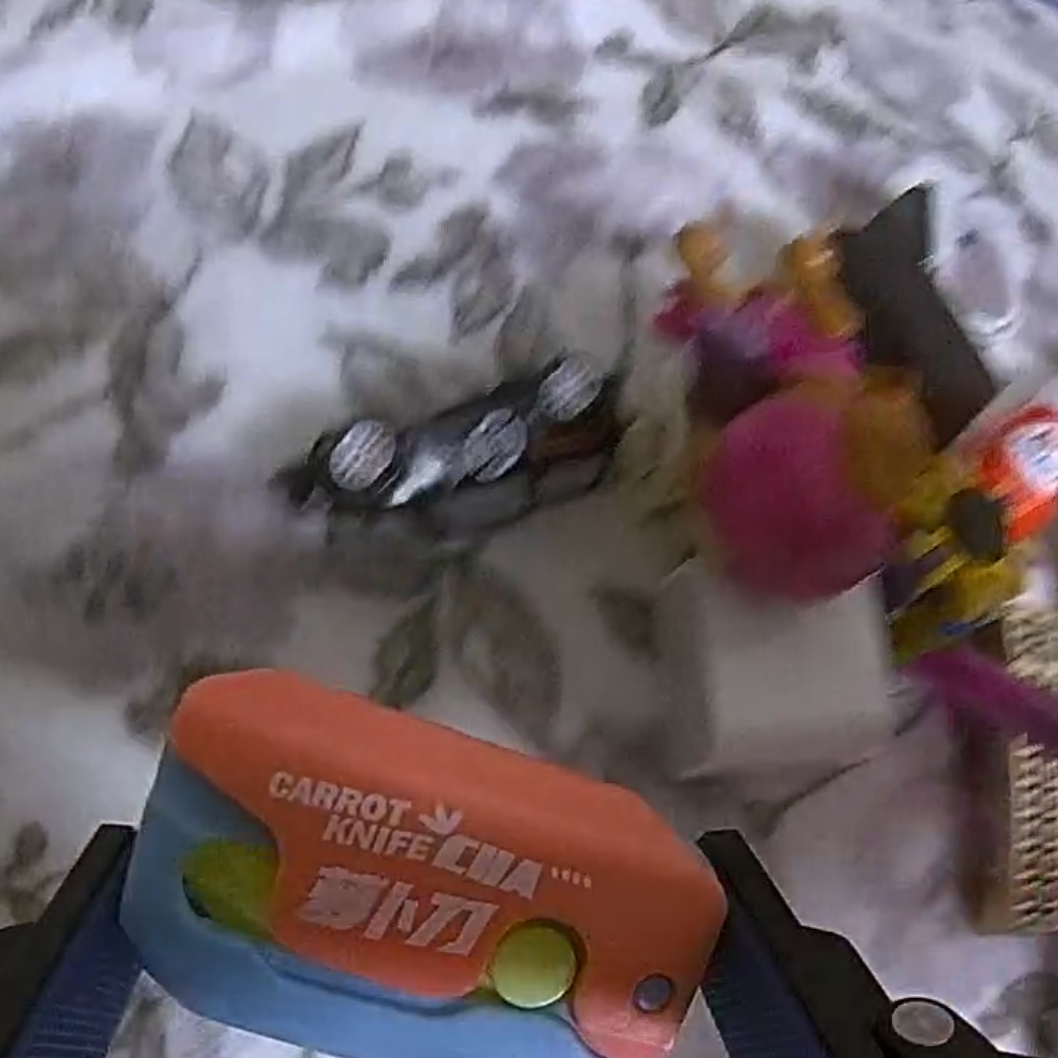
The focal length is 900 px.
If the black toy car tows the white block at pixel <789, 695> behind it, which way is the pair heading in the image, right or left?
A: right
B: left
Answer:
B
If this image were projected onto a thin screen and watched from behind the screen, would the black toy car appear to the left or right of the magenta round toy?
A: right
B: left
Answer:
A
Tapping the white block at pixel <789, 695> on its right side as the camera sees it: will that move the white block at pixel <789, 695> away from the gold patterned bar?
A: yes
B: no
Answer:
A
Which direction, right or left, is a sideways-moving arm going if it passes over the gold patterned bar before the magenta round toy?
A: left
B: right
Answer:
A
